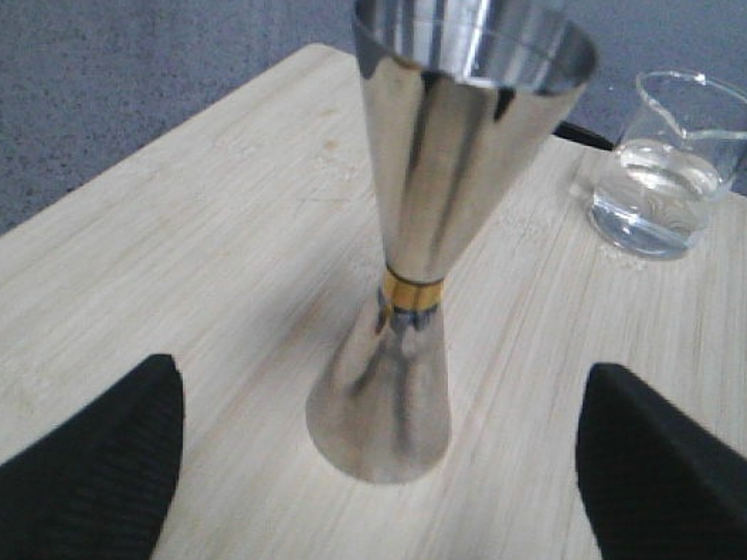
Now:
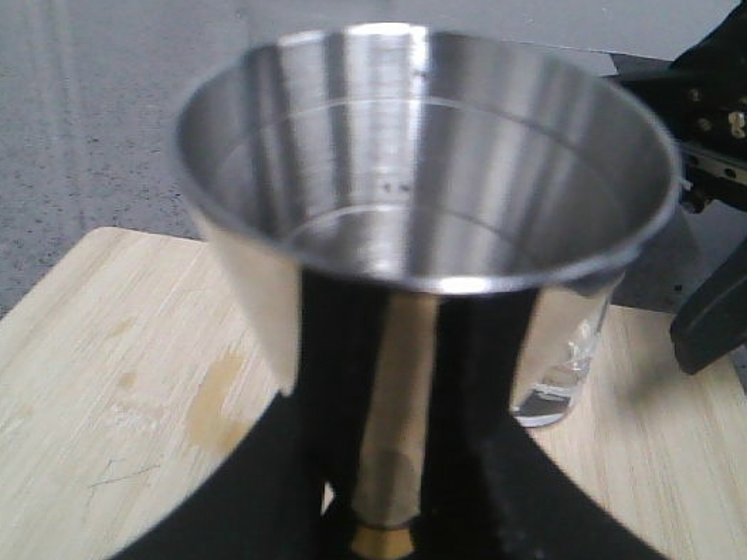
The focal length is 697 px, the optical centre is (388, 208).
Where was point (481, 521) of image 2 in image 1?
on the gripper
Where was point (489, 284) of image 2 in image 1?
moved
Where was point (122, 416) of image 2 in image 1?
[325, 165]
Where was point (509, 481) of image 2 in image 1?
on the gripper
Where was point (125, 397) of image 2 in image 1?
[328, 155]
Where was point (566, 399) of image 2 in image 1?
[683, 246]
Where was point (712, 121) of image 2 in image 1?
out of view
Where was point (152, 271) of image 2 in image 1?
[354, 82]
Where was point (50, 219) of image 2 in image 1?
[273, 35]
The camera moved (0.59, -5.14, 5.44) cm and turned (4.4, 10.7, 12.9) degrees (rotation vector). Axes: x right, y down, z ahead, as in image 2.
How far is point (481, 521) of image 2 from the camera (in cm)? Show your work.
Same point in image 1: it moves with the camera, so can't triangulate
Depth ≈ 6.9 cm
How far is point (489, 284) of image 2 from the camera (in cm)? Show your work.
Same point in image 1: it moved, so can't triangulate
Depth ≈ 5.5 cm
